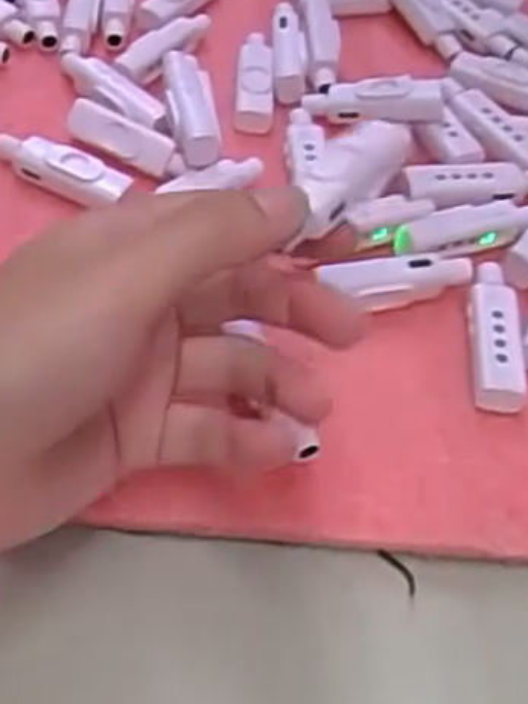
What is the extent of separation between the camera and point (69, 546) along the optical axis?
0.319m

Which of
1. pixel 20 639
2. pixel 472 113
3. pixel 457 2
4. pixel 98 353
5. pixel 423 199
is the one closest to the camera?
pixel 98 353

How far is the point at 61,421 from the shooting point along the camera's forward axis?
0.840ft

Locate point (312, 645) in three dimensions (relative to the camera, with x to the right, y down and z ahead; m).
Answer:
(0.013, 0.082, 0.319)

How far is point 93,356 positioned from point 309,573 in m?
0.114

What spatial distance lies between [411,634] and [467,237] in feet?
0.469

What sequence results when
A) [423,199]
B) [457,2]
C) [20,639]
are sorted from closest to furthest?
[20,639]
[423,199]
[457,2]

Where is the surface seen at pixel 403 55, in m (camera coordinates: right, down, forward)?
(0.063, -0.132, 0.478)

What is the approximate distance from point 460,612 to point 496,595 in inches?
0.52

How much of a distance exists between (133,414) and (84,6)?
0.723 ft

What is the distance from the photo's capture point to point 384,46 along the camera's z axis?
1.573 feet

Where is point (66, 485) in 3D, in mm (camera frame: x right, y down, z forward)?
(-50, 34, 279)

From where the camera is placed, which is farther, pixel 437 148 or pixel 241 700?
pixel 437 148

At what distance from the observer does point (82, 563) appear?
0.318 meters

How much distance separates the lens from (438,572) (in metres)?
0.337

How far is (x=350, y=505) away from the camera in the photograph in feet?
1.084

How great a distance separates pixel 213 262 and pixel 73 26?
0.212 m

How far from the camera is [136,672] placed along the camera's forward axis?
307 mm

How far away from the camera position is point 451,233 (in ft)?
1.288

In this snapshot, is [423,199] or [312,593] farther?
[423,199]

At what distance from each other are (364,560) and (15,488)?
0.118 m

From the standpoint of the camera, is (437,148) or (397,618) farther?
(437,148)

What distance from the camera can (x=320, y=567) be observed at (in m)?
0.331
